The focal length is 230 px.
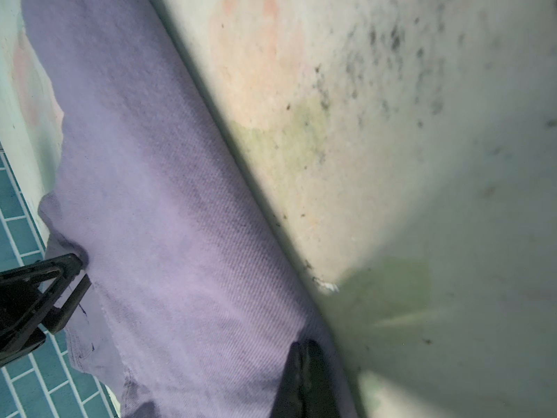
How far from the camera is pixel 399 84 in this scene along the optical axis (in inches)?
2.35

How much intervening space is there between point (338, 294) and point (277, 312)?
29mm

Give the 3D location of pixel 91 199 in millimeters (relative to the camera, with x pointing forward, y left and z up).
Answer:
(187, 138, 7)

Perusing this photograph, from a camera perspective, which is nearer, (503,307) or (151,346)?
(503,307)

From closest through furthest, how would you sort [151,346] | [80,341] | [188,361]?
[188,361]
[151,346]
[80,341]

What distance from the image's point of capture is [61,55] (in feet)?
0.473

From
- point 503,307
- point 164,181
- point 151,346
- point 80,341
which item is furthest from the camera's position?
point 80,341

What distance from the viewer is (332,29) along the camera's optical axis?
2.66 inches

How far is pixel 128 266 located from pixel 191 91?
0.127m

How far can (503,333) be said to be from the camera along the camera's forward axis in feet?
0.183

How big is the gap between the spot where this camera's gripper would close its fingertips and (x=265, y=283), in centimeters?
2.8

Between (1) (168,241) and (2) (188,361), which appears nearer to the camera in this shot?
(1) (168,241)

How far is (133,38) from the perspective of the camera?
0.368 ft

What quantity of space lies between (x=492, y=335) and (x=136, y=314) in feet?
0.717

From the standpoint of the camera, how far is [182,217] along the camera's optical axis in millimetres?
112

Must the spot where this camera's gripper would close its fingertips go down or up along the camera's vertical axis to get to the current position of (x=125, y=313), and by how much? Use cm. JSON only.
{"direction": "down", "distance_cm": 3.1}

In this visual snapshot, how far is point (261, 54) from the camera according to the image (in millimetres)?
85

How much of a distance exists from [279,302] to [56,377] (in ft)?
2.689

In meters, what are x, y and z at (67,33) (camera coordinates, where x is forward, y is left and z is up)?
(0.135, 0.110, 0.086)

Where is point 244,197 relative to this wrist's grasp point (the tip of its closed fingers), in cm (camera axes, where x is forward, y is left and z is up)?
(0.8, 2.3, 5.7)

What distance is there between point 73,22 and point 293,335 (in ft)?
0.587

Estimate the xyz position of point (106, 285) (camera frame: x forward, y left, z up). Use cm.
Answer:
(23.3, 16.1, -6.7)

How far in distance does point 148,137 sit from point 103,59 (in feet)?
0.144

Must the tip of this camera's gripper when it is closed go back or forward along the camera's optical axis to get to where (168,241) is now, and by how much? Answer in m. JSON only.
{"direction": "forward", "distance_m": 0.030}

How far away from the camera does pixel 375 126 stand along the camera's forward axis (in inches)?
2.59

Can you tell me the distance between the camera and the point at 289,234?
3.75 inches

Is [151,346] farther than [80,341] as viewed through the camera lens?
No
